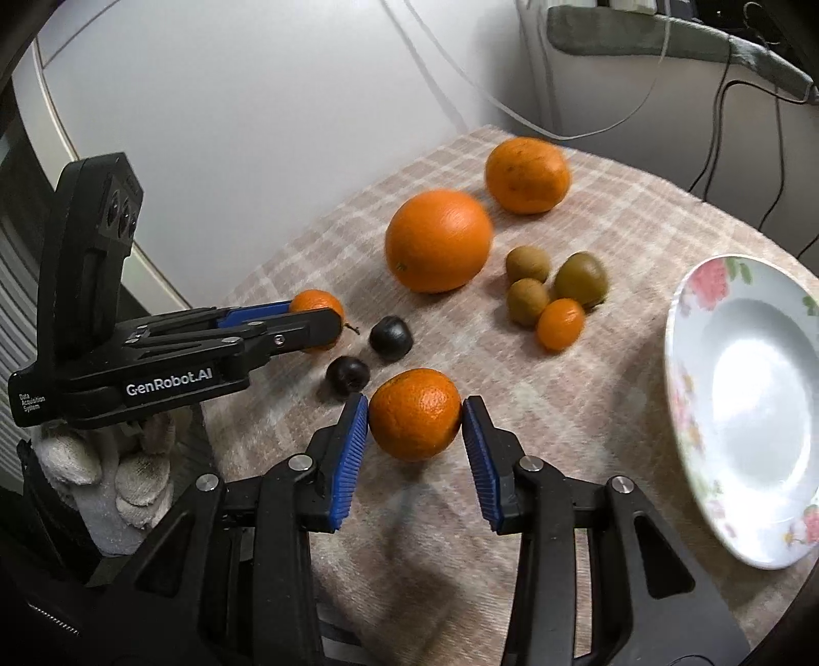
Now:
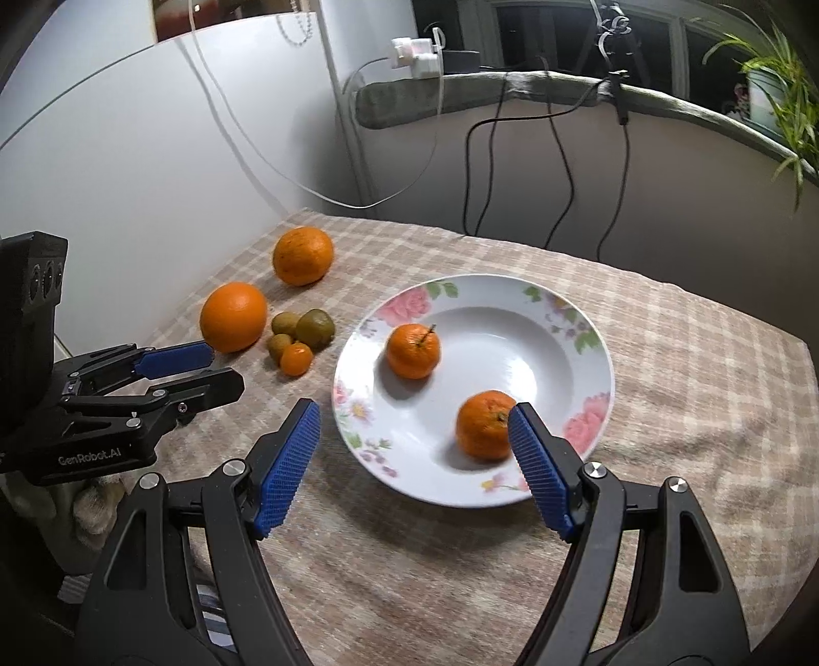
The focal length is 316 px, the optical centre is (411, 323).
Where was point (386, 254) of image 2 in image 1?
[631, 199]
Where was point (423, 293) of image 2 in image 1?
[722, 270]
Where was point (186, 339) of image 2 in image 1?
[338, 262]
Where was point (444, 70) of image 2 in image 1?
[657, 9]
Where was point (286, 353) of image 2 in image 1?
[549, 313]
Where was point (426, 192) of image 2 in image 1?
[629, 137]
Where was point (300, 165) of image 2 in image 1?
[483, 76]
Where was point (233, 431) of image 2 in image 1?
hidden
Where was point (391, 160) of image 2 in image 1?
[589, 92]
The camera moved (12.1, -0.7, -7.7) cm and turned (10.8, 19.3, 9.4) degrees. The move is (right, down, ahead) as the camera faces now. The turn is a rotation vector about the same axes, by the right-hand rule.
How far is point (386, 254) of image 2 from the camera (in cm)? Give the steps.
Same point in image 1: (631, 199)
Lens distortion: too large to triangulate
Depth by eye ≈ 35.7 cm
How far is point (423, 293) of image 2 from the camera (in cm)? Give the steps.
Same point in image 1: (722, 270)
Lens distortion: too large to triangulate
Depth by eye ≈ 25.1 cm
